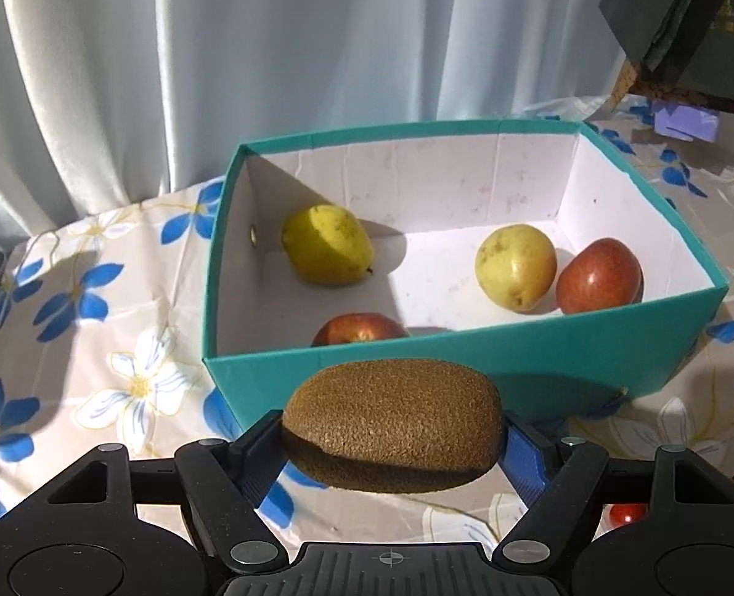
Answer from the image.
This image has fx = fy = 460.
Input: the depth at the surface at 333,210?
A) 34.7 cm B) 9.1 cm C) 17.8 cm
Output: A)
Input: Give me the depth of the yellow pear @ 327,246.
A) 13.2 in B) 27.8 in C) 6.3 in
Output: A)
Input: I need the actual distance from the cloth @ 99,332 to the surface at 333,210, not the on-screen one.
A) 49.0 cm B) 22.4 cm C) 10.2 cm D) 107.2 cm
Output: B)
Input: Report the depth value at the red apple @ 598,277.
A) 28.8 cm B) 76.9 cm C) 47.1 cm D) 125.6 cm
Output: A)
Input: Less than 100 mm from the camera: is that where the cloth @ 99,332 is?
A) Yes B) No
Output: B)
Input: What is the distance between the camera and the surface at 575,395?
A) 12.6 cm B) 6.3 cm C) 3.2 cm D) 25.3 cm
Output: D)
